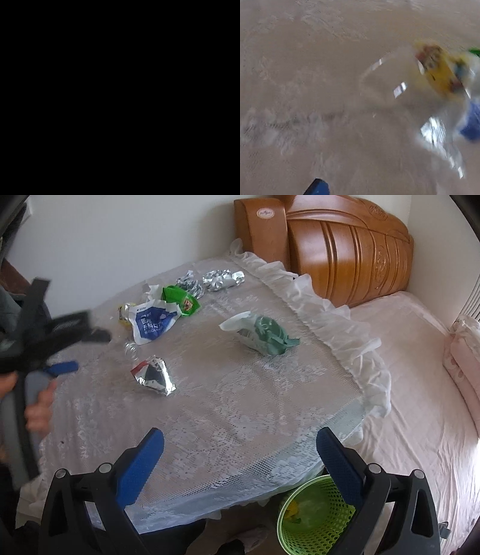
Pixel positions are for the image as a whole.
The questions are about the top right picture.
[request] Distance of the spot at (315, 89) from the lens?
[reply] about 0.201 m
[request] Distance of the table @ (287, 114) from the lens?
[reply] about 0.188 m
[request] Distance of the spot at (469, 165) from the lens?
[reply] about 0.172 m
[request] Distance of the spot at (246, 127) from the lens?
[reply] about 0.180 m
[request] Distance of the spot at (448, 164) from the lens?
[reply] about 0.172 m
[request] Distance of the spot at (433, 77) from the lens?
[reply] about 0.158 m
